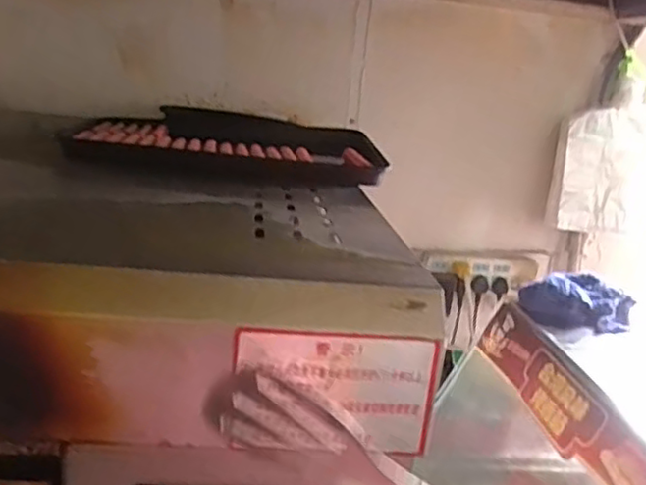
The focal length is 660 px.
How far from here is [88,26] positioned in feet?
4.115

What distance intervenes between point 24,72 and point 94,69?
13.4 cm

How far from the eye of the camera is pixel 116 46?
1260 millimetres

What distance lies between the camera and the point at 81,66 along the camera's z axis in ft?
4.152

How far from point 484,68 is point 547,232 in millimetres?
355

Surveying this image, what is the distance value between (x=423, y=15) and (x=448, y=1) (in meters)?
0.051

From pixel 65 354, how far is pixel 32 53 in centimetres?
103.7

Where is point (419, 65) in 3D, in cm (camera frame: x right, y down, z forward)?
(18.6, -34.1, 126.5)

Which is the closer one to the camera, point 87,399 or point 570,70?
point 87,399

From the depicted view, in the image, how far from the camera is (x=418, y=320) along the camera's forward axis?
0.421m

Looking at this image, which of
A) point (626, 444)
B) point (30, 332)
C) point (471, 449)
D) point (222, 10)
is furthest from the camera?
point (222, 10)

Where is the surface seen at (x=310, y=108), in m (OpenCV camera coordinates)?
(-0.024, -0.261, 1.281)

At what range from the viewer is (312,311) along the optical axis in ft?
1.388

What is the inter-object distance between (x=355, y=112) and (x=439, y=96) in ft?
0.548

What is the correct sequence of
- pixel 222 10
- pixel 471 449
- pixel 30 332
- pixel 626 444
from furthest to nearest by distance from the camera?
pixel 222 10, pixel 471 449, pixel 626 444, pixel 30 332

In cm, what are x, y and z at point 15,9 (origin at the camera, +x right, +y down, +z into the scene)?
(-58.3, -44.1, 124.3)

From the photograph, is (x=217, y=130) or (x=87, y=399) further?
(x=217, y=130)

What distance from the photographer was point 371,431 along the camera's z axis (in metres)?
0.430

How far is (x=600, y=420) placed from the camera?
64.9 centimetres

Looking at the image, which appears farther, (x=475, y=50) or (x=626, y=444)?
(x=475, y=50)

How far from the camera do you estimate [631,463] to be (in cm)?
59.1

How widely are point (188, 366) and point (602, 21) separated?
3.671 feet

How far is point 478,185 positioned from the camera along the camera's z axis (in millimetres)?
1311
